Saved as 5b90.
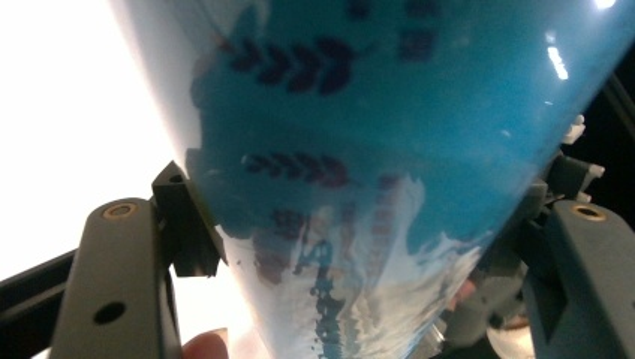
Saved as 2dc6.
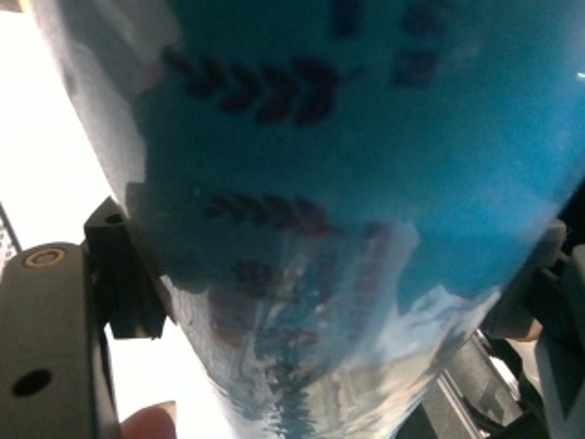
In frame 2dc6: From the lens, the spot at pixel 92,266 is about 8 cm away.
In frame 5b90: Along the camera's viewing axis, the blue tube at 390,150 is 5 cm out.
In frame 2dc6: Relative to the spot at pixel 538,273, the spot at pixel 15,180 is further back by 24 cm.
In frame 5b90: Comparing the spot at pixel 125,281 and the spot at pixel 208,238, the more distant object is the spot at pixel 208,238.
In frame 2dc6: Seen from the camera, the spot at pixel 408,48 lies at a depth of 3 cm.
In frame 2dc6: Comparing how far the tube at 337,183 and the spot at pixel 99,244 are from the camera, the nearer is the tube at 337,183.
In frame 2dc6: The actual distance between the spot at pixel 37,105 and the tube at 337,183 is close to 42 cm.
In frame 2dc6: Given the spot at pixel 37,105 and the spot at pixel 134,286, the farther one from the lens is the spot at pixel 37,105.
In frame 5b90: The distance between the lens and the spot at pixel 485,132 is 4 cm.
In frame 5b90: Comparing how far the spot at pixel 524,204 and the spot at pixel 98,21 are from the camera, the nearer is the spot at pixel 524,204.
